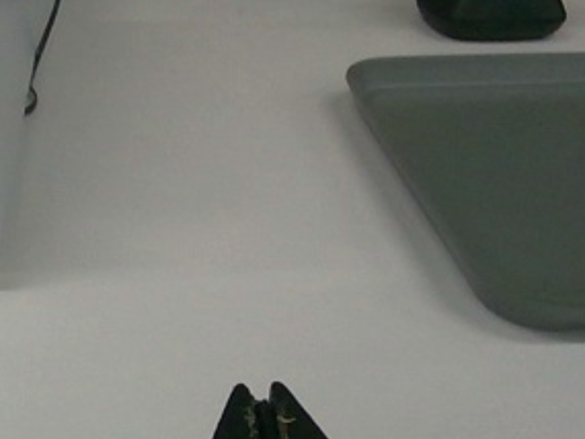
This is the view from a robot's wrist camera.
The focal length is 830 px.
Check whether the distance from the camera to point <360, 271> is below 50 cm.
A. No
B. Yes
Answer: B
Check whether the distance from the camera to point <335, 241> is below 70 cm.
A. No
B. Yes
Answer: B
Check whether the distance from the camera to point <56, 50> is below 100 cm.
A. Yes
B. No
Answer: A
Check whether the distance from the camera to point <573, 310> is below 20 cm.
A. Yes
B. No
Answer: B
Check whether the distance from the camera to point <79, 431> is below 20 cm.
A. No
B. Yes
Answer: A
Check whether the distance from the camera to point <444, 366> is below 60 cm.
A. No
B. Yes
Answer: B
